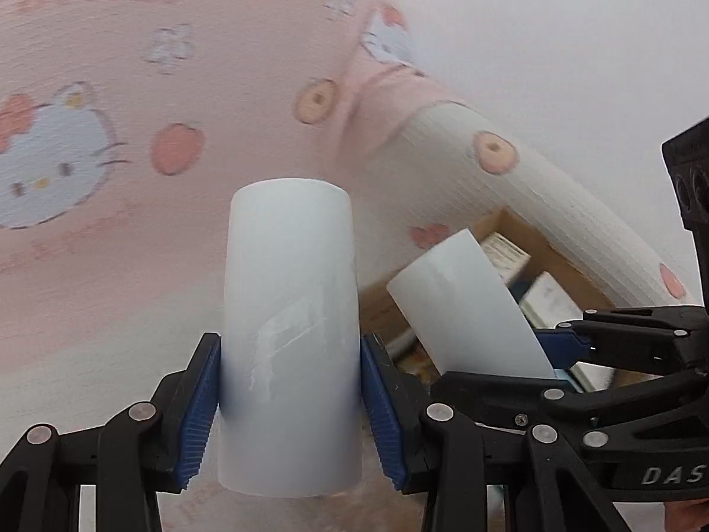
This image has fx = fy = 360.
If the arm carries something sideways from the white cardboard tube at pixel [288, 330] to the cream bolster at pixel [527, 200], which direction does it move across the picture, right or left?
right
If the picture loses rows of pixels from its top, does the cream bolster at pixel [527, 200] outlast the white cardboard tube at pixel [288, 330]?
no
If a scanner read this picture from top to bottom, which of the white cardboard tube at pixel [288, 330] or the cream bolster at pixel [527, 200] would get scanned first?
the cream bolster
